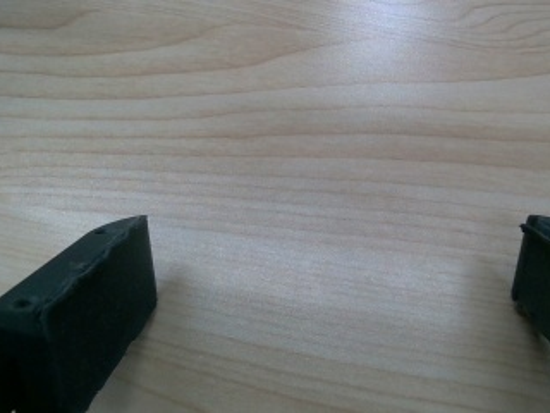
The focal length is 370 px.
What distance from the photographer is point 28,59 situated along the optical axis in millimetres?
144

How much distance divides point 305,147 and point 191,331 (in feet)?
0.21

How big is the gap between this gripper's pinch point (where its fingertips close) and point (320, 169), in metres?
0.02

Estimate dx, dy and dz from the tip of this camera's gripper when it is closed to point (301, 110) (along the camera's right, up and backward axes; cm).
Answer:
(-0.8, 3.8, -1.3)

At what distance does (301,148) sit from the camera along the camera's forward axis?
118 millimetres

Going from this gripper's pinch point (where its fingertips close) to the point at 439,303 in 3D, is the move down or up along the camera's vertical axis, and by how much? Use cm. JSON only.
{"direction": "down", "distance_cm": 1.9}

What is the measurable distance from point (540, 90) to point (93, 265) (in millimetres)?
144

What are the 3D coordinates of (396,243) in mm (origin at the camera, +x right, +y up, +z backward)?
(34, -10, -101)

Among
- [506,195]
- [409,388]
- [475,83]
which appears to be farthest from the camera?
[475,83]

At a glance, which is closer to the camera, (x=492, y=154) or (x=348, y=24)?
(x=492, y=154)

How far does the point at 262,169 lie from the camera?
115 mm

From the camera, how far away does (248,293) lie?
9.8 cm

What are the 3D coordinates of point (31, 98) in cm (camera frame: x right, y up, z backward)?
(-8.3, 3.7, -13.4)

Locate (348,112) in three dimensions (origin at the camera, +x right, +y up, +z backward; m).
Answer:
(0.024, 0.031, -0.123)

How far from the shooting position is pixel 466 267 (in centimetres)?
9.6

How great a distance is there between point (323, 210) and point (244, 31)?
0.08m

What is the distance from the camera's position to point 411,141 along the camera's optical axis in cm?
11.6

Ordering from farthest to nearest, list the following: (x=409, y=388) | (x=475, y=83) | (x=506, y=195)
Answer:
(x=475, y=83) > (x=506, y=195) > (x=409, y=388)

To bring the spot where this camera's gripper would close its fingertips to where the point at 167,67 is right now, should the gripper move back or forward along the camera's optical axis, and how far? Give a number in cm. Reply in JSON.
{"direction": "forward", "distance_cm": 2.6}

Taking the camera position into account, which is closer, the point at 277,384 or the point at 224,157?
the point at 277,384

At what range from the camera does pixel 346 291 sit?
0.10 meters

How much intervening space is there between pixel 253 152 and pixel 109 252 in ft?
0.20

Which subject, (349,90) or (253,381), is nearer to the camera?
(253,381)

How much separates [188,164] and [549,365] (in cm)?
11.0

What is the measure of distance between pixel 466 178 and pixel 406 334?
0.05m

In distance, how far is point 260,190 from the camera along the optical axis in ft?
0.37

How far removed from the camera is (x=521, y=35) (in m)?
0.14
